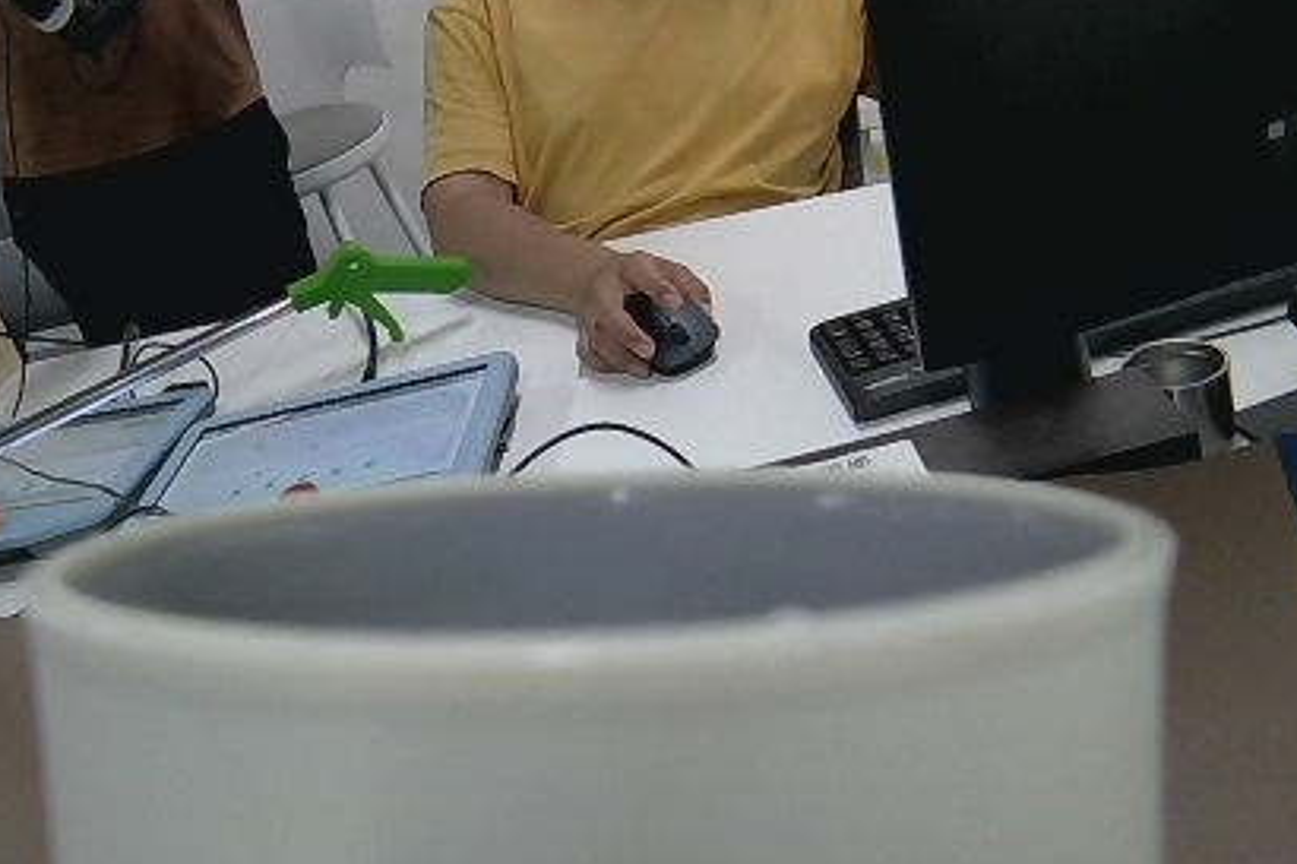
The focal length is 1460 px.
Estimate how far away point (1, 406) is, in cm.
156.3
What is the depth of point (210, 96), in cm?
187.8
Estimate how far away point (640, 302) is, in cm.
114.5
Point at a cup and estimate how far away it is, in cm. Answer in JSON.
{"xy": [665, 833], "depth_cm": 10.6}
